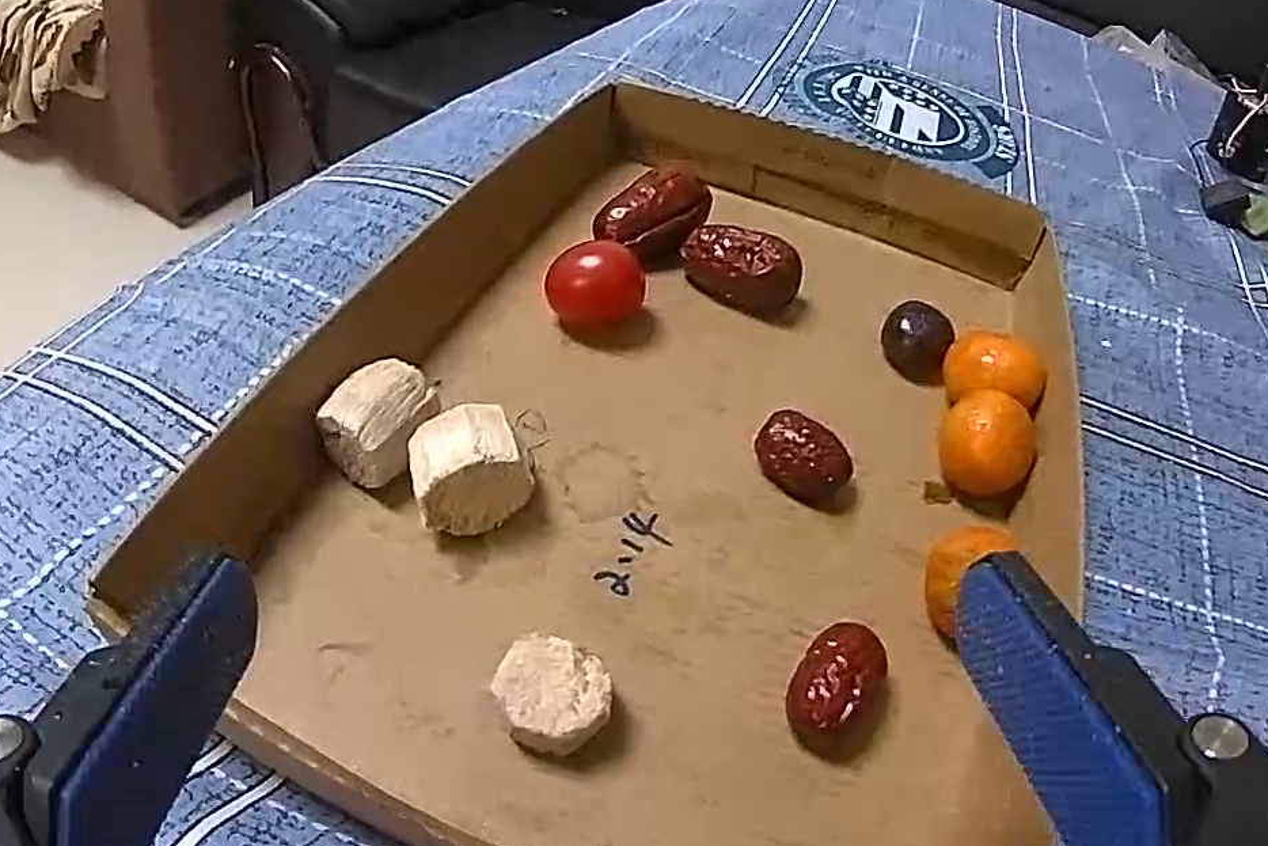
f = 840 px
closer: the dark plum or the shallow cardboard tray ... dark plum
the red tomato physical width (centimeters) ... 3.3
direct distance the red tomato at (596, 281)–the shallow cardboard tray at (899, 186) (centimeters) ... 15.2
